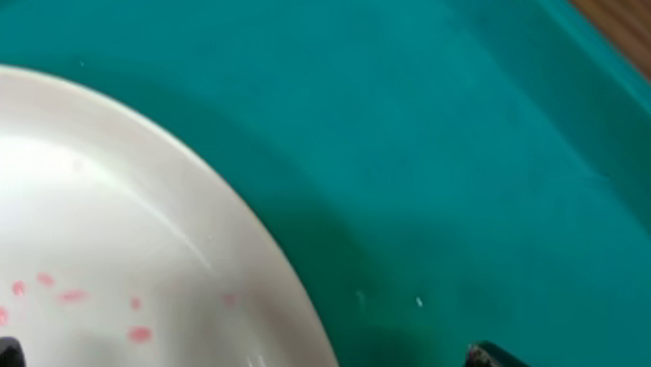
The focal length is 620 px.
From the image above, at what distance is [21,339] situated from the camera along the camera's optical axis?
0.129 meters

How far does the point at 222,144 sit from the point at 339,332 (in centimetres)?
5.1

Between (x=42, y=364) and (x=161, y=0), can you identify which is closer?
(x=42, y=364)

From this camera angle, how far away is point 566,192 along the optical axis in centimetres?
15.0

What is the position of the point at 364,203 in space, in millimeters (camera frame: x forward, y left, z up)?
(146, -8, -4)

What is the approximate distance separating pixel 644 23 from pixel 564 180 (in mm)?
51

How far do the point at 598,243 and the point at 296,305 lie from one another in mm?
71

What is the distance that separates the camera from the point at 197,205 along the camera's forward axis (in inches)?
5.10

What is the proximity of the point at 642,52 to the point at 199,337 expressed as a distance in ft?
0.427

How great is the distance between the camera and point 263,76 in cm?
15.4

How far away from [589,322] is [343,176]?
61mm

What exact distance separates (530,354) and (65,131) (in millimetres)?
112

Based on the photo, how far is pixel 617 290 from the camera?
14.4 centimetres

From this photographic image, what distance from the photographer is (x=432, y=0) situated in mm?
162

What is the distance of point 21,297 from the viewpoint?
0.130m

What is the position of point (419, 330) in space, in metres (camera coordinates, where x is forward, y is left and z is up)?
(0.139, -0.020, -0.032)

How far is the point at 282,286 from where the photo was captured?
12.6 cm

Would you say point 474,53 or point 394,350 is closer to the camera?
point 394,350

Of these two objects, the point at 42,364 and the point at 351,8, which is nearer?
the point at 42,364

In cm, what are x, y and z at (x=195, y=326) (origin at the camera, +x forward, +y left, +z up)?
(12.9, 2.8, -3.0)

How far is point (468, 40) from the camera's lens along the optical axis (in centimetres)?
15.9
